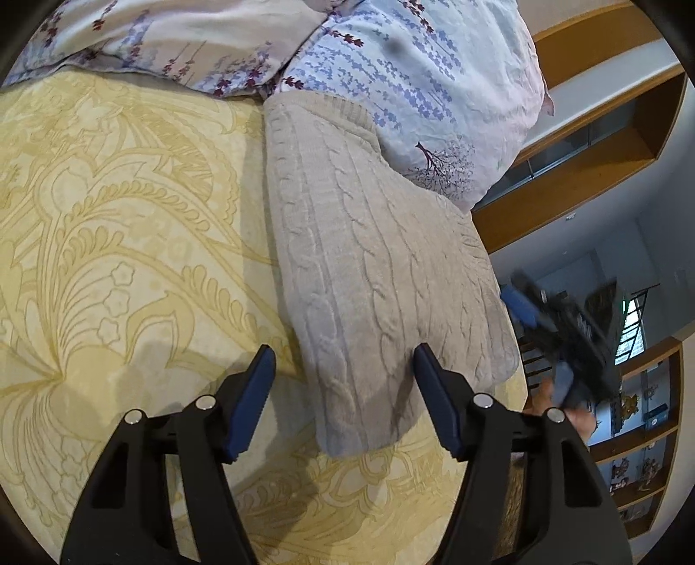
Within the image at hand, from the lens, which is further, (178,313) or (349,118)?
(349,118)

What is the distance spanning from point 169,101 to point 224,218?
11.5cm

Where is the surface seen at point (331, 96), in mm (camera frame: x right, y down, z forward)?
(-13, -163, 192)

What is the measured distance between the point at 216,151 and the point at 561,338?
37.4 cm

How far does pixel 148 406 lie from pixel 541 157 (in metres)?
1.790

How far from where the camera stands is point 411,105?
22.3 cm

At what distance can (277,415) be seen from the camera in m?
0.116

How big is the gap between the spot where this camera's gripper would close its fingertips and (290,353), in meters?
0.030

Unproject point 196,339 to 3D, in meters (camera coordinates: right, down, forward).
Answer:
(-0.066, 0.025, 0.102)

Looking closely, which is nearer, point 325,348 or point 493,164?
point 325,348

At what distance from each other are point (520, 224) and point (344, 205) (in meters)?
1.655

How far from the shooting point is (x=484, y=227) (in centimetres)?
153.3

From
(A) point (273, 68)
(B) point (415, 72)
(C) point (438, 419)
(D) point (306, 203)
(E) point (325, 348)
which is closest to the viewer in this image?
(C) point (438, 419)

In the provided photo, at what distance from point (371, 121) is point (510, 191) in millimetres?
1627

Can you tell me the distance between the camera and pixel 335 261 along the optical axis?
123 millimetres

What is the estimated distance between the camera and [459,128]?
0.256 meters

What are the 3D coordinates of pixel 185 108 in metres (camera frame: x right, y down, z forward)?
(-0.118, -0.128, 0.137)

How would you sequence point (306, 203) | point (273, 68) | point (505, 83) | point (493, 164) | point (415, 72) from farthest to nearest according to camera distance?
point (493, 164), point (505, 83), point (415, 72), point (273, 68), point (306, 203)

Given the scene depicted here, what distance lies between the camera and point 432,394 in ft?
0.309

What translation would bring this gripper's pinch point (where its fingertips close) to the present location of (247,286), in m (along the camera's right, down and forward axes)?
(-0.051, -0.033, 0.001)

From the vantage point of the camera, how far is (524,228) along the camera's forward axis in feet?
4.399

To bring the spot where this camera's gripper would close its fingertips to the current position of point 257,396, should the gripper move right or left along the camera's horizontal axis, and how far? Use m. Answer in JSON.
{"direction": "left", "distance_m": 0.032}

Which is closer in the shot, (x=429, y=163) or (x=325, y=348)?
(x=325, y=348)

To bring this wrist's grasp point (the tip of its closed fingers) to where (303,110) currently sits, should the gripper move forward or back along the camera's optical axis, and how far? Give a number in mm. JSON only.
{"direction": "forward", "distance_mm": 42}

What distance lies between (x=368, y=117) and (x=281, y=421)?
9.72 inches

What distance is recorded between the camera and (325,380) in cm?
10.6

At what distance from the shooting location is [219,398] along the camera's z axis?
76 millimetres
